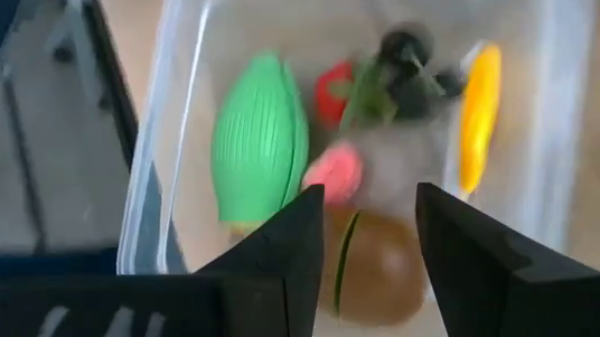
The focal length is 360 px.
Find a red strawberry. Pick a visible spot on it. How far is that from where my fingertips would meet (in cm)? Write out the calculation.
Where the fingertips would meet: pixel (376, 198), depth ≈ 10.9 cm
Red strawberry: pixel (335, 83), depth ≈ 19.5 cm
Ahead = object depth − fingertip depth = 19.5 − 10.9 = 8.6 cm
Right of the fingertips ≈ -1.4 cm
Down from the fingertips ≈ -4.7 cm
Distance = √(ahead² + right² + down²) = √(8.6² + (-1.4)² + (-4.7)²) = 9.9 cm
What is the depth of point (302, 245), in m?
0.072
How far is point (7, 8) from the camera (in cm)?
102.3
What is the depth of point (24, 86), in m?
1.673
